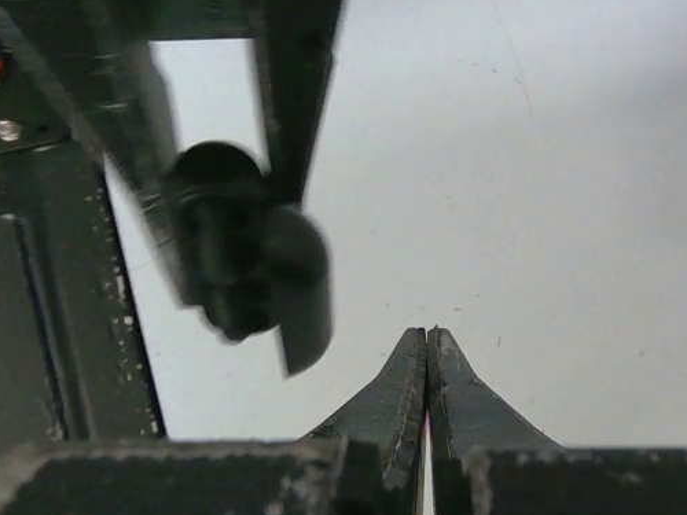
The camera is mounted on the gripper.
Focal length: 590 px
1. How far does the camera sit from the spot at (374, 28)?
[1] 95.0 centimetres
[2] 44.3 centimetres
2
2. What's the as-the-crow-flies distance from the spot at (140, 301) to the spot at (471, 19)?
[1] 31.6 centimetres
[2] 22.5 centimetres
1
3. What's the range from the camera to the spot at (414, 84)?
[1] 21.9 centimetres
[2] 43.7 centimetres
2
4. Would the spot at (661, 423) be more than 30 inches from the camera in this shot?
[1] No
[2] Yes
1
